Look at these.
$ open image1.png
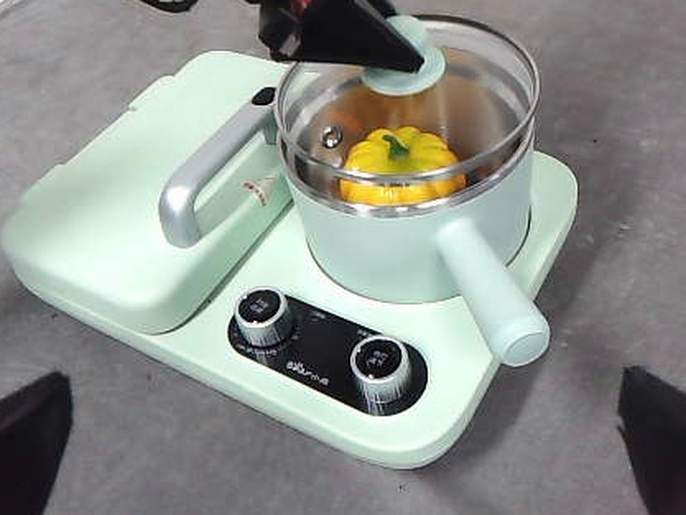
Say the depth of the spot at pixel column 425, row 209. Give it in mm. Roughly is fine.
403 mm
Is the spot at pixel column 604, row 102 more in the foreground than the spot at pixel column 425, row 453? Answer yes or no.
no
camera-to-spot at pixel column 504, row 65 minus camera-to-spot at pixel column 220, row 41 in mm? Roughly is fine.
-368 mm
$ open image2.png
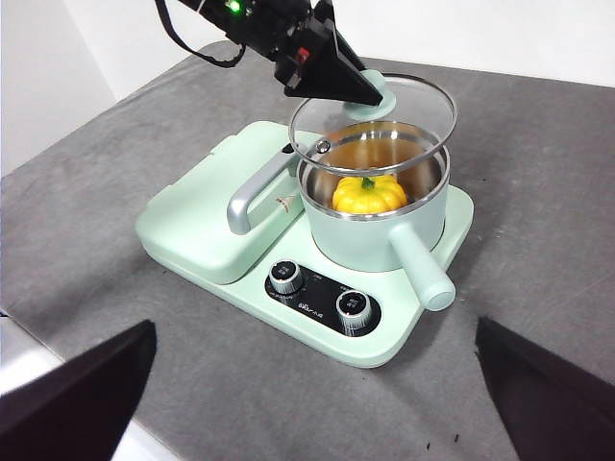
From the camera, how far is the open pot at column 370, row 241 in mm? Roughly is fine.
424 mm
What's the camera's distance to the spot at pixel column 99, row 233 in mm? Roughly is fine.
667 mm
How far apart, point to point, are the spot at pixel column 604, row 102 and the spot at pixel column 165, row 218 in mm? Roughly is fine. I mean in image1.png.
395 mm
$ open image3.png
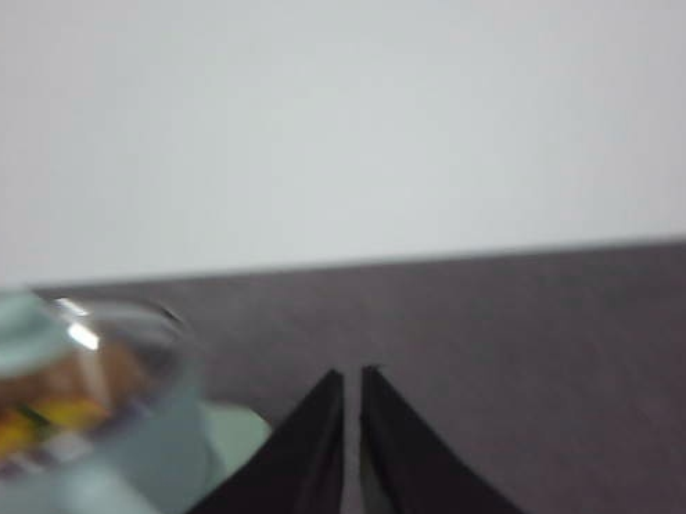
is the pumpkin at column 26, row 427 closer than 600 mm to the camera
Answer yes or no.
yes
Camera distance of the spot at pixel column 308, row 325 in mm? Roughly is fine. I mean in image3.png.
636 mm
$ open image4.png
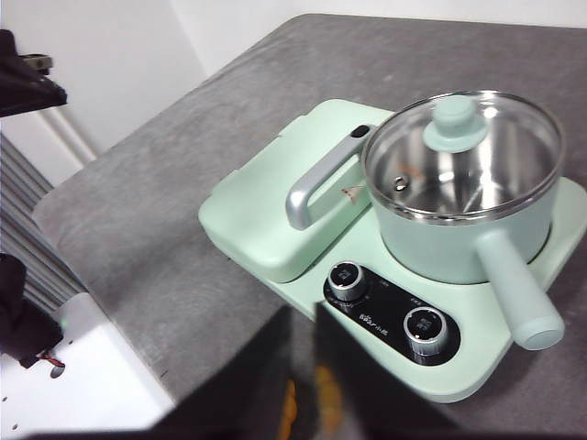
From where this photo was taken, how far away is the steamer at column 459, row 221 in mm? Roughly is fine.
305 mm
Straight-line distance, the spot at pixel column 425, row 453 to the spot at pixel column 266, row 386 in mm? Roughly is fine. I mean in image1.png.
102 mm
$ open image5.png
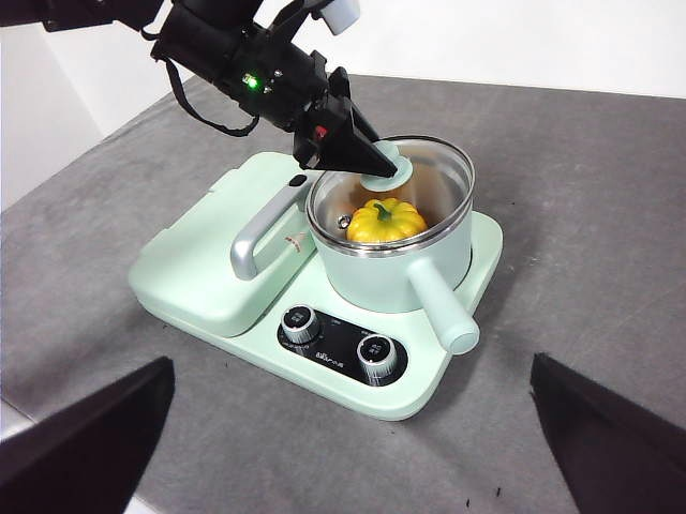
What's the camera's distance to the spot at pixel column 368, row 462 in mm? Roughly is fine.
426 mm
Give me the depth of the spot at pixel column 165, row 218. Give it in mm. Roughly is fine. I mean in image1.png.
476 mm
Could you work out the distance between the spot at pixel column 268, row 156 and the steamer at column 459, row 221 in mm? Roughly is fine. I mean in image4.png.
288 mm
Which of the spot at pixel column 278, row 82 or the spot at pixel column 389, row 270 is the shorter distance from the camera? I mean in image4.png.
the spot at pixel column 389, row 270
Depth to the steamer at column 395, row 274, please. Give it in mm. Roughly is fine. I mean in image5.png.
422 mm
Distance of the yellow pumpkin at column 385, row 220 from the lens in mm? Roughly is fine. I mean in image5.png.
478 mm
